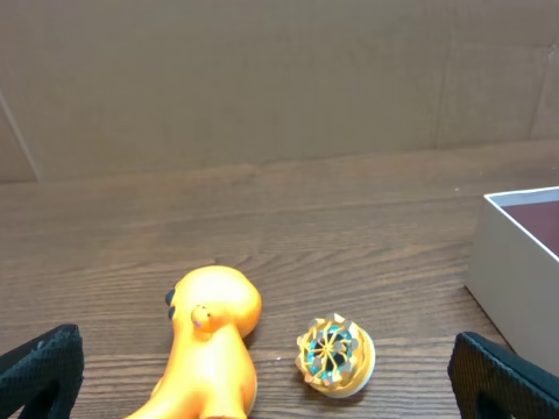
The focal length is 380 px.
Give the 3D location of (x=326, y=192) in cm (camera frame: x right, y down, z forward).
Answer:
(6.3, -2.3, 50.8)

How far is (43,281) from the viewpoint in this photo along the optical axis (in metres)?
0.394

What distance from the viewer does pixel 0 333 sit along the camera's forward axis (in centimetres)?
33.3

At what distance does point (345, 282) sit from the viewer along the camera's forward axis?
1.165 ft

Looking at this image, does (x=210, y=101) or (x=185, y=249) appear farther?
(x=210, y=101)

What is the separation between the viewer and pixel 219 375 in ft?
0.687

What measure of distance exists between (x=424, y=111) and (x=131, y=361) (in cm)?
51.1

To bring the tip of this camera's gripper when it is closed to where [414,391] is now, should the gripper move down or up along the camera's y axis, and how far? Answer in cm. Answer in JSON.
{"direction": "down", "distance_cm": 8.9}

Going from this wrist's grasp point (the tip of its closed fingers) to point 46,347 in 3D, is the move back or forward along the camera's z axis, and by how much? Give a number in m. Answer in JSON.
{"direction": "back", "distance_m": 0.017}

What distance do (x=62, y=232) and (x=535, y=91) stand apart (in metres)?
0.692

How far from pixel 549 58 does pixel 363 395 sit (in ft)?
1.785

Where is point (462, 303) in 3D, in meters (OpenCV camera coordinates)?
(0.154, 0.079, 0.321)

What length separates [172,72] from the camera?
0.538 m

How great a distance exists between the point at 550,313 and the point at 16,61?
68.3 cm

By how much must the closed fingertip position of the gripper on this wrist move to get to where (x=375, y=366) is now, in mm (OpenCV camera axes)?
(73, 80, 180)

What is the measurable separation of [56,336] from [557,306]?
26.7 centimetres

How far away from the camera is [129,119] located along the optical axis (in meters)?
0.574

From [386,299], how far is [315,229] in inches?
5.03

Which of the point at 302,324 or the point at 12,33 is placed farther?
the point at 12,33

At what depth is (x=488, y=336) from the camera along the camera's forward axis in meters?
0.289

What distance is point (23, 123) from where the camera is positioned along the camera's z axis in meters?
0.583

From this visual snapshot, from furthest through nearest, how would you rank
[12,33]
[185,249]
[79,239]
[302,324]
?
[12,33]
[79,239]
[185,249]
[302,324]

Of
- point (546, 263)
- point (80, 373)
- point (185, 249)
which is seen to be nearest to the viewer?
point (80, 373)

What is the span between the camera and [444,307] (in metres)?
0.317

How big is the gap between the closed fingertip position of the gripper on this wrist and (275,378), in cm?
19.8

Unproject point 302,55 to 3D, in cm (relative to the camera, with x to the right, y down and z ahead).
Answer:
(3.1, -21.5, 52.8)

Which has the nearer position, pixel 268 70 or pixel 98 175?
pixel 268 70
